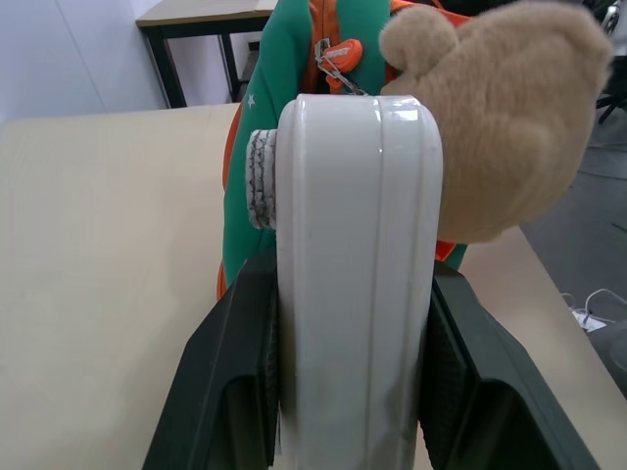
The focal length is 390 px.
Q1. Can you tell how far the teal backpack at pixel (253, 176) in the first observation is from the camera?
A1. ~0.074 metres

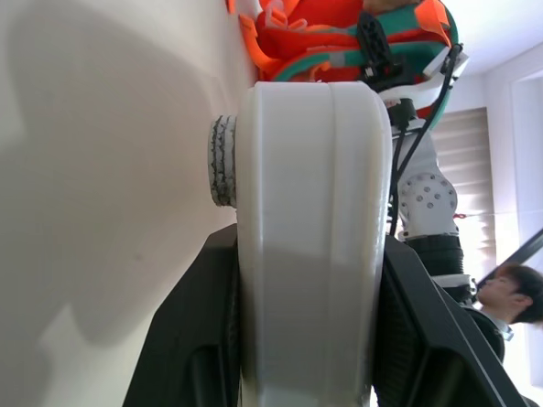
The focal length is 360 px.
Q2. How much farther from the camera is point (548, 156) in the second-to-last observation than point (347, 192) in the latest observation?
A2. 0.053 metres

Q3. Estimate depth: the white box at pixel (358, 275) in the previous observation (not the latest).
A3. ~0.064 metres

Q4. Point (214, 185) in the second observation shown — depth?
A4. ~0.076 metres

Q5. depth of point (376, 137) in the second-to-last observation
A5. ~0.064 metres

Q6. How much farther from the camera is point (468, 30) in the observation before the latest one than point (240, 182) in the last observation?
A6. 0.047 metres

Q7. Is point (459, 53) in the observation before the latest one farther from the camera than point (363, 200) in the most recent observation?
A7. yes

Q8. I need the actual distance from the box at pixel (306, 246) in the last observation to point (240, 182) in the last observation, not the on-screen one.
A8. ~0.016 metres

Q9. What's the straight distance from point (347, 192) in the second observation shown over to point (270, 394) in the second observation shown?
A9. ~0.042 metres

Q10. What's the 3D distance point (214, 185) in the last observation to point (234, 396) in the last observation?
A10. ~0.041 metres

